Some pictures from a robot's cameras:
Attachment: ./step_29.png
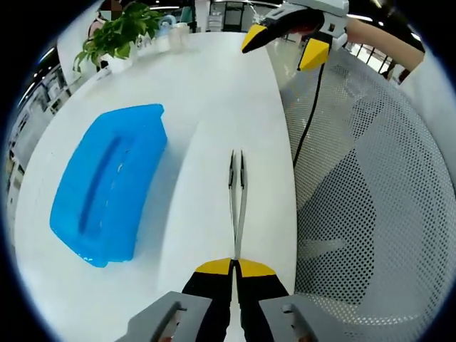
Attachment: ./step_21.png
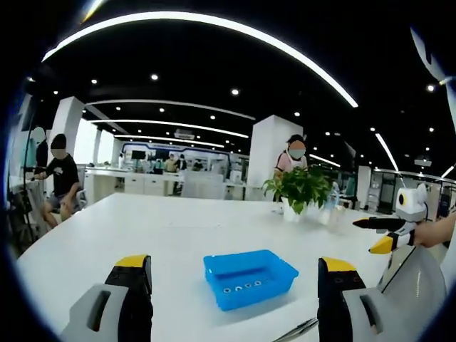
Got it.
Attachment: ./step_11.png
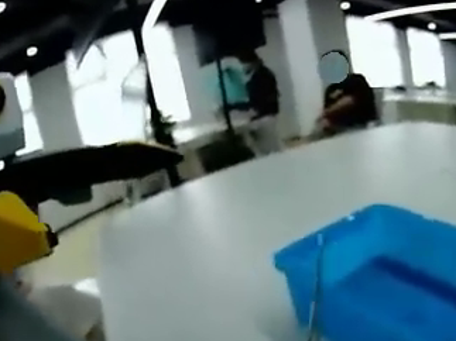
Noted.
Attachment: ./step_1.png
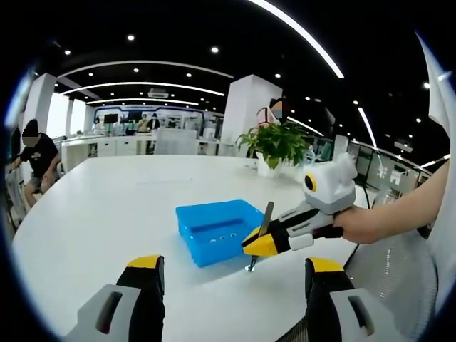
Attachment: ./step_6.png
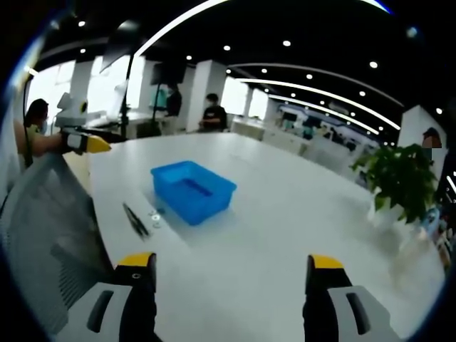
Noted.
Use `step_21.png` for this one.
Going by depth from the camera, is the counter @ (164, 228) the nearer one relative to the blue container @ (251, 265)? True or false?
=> False
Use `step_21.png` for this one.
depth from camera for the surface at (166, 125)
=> 4578 mm
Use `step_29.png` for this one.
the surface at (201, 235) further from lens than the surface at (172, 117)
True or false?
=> False
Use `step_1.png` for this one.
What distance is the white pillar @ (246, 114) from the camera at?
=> 2919 mm
